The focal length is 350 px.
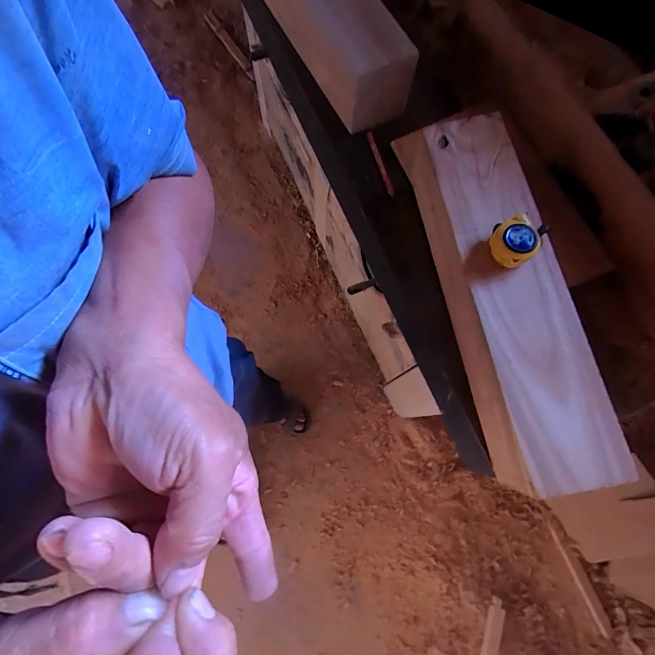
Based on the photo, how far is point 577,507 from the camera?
117.2cm

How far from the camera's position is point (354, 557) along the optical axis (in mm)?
1176

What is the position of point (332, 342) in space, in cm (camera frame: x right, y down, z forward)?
(2.2, 6.1, 139.7)

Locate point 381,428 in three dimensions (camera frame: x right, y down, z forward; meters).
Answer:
(0.197, 0.369, 1.283)

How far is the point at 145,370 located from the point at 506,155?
0.576 meters

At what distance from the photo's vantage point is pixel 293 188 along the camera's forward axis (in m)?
1.640

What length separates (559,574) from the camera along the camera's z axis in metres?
1.161

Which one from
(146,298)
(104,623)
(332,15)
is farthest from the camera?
(332,15)

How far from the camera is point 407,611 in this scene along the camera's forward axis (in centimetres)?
113.4

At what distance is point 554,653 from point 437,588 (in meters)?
0.388

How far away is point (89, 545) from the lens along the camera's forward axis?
122mm

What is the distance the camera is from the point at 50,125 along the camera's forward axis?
158mm

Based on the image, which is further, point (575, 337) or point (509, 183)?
point (509, 183)

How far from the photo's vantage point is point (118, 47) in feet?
0.630

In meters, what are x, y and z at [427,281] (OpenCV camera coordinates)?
(0.192, -0.088, 0.677)

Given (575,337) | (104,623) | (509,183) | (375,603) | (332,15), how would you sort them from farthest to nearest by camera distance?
(375,603), (332,15), (509,183), (575,337), (104,623)

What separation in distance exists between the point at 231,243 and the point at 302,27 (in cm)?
97.7

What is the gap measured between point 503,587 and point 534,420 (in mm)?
1085

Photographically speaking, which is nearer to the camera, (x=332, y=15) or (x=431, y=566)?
(x=332, y=15)

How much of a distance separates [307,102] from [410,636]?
1.518 m

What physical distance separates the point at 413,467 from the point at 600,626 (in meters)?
0.732

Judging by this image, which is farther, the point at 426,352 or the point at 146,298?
the point at 426,352

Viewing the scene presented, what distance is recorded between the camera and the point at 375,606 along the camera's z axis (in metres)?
1.135
